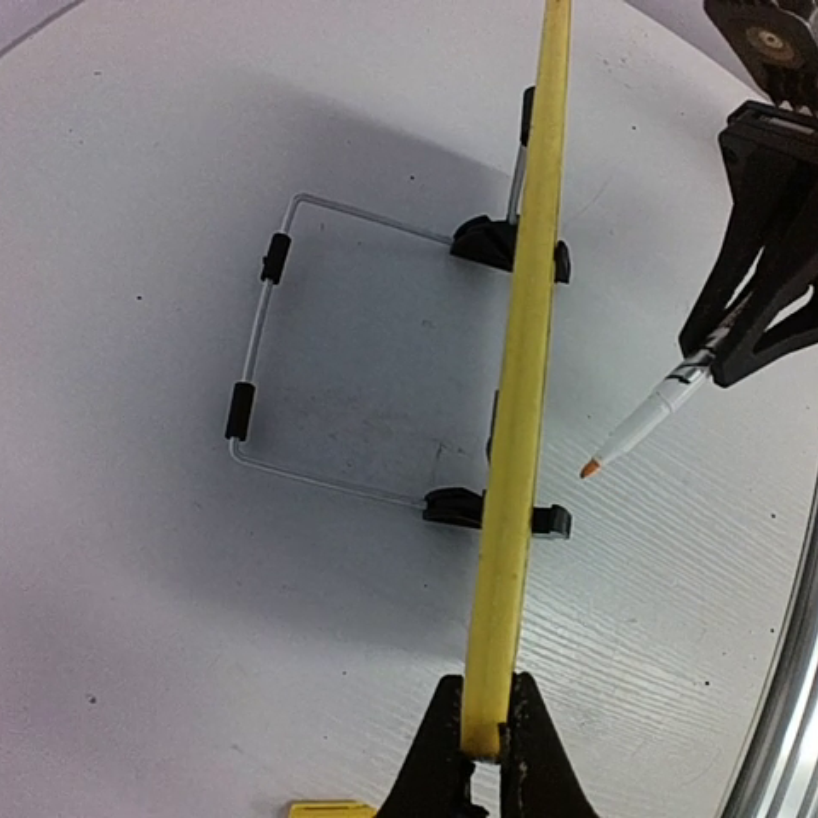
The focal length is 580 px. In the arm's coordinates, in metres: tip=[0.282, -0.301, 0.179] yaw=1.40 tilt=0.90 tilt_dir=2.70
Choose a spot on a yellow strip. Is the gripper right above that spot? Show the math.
Yellow strip: at (515, 450)
Spot straight below the gripper: (374, 654)
Gap right in the picture ~ -0.009 m, after correcting for the viewing angle (in raw pixels, the point is right of the landing spot)
Gap up in the picture ~ 0.033 m
Picture right, in the arm's axes = (cos(yaw), sin(yaw)) = (cos(1.40), sin(1.40)) = (0.170, 0.985)
Picture up, in the arm's axes = (-sin(yaw), cos(yaw)) = (-0.985, 0.170)
Move = gap right * picture right + gap up * picture up = -0.009 * (0.170, 0.985) + 0.033 * (-0.985, 0.170) = (-0.034, -0.003) m
Target = tip + move = (0.282, -0.301) + (-0.034, -0.003) = (0.248, -0.304) m
Length of the move = sqrt((-0.034)**2 + (-0.003)**2) = 0.034 m
Lined up (within 0.02 m)? 0.034 >= 0.02, so no
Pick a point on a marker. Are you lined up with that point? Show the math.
Marker: at (685, 379)
Spot straight below the gripper: (374, 654)
Gap right in the picture ~ 0.074 m
Gap up in the picture ~ 0.087 m
Picture right, in the arm's axes = (cos(yaw), sin(yaw)) = (cos(1.40), sin(1.40)) = (0.170, 0.985)
Picture up, in the arm's axes = (-sin(yaw), cos(yaw)) = (-0.985, 0.170)
Move = gap right * picture right + gap up * picture up = 0.074 * (0.170, 0.985) + 0.087 * (-0.985, 0.170) = (-0.073, 0.088) m
Target = tip + move = (0.282, -0.301) + (-0.073, 0.088) = (0.209, -0.213) m
Length of the move = sqrt((-0.073)**2 + 0.088**2) = 0.114 m
Lined up (within 0.02 m)? 0.114 >= 0.02, so no
